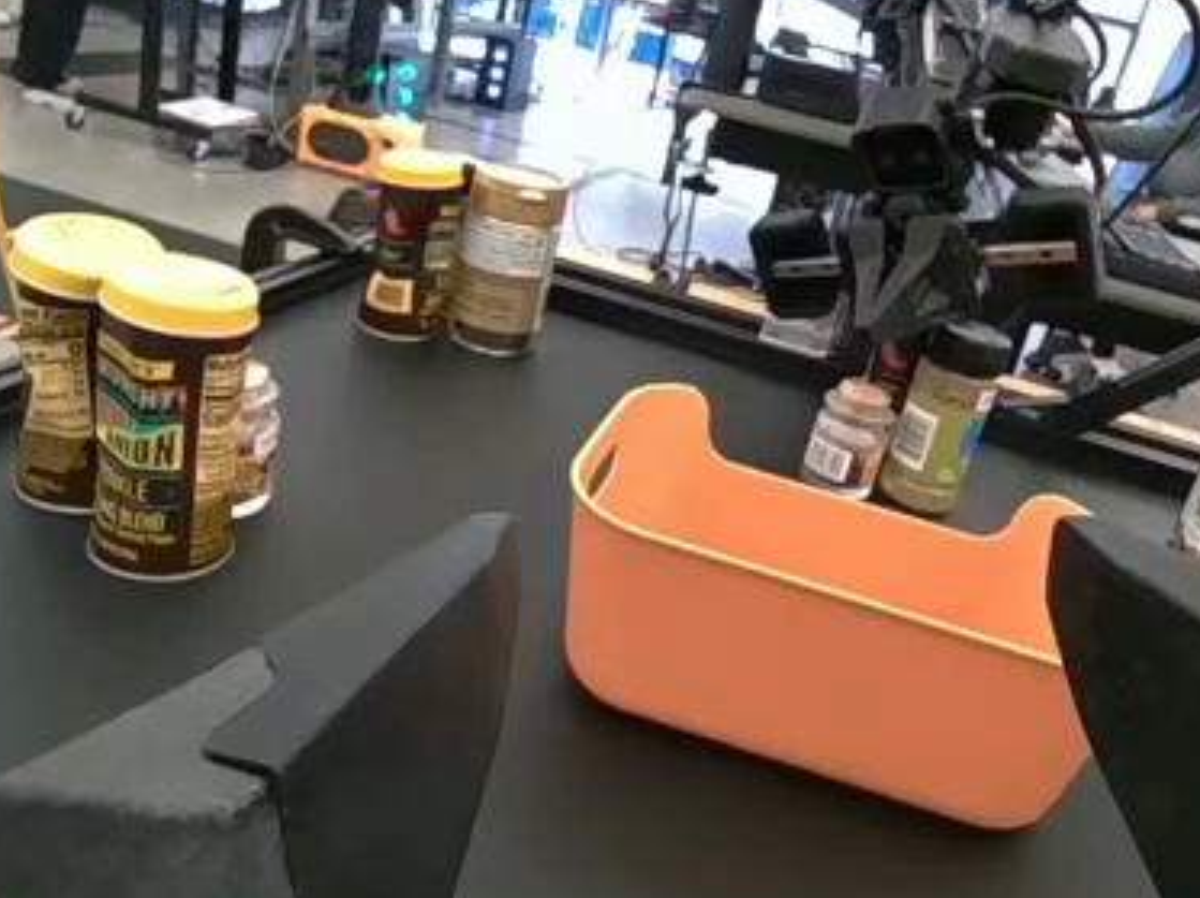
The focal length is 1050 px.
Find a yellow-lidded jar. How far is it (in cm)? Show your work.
Pixel: (178, 300)
Edge pixels: (159, 581), (182, 256)
Span in the image = √((182 − 159)² + (581 − 256)²) = 326 px
Real span ≈ 11.6 cm
Distance = focal length × real span ÷ span in the image = 1050 × 11.6 ÷ 326 = 37.4 cm
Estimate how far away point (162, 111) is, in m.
4.132
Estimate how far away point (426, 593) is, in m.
0.085
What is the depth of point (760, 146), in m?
1.115
